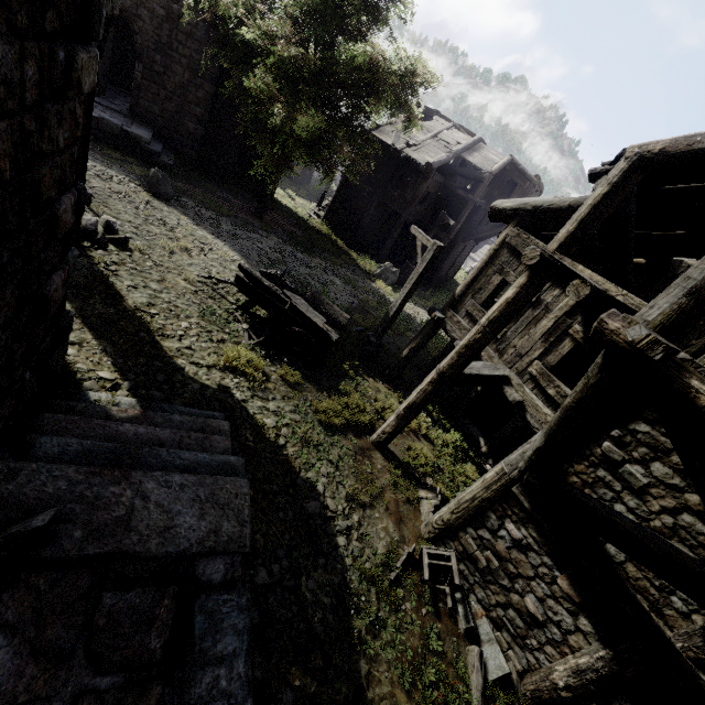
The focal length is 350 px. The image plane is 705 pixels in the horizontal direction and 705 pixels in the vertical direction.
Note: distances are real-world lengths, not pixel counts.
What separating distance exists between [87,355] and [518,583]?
7990mm

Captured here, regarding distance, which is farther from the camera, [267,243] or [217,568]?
[267,243]

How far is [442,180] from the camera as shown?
2259cm

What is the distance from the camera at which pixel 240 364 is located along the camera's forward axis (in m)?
7.71

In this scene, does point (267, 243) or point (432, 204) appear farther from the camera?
point (432, 204)

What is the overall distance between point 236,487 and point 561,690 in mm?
5476

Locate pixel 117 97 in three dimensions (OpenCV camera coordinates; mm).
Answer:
(-12708, -13779, 19047)

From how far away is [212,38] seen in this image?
16.5 m

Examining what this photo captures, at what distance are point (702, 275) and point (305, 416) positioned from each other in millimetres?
6646

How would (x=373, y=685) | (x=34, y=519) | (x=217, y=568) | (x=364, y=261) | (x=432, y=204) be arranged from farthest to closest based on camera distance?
1. (x=432, y=204)
2. (x=364, y=261)
3. (x=373, y=685)
4. (x=217, y=568)
5. (x=34, y=519)

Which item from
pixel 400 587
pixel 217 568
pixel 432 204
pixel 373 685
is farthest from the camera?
pixel 432 204

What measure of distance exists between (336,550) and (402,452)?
3.71 meters

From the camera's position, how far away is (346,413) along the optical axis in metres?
8.52

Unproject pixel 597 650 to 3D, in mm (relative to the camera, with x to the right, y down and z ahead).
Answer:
(3324, 4042, 4781)

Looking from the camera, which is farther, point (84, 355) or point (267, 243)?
point (267, 243)

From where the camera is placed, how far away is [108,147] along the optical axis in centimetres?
1533

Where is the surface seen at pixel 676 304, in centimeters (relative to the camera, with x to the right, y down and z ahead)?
(266, -39, 289)

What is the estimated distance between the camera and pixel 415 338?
1086 centimetres

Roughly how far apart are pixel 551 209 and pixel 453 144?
17.4 meters

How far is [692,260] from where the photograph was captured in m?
9.66

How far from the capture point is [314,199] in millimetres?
32938

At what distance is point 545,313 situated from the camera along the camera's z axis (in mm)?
8156

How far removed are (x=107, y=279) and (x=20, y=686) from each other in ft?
24.1
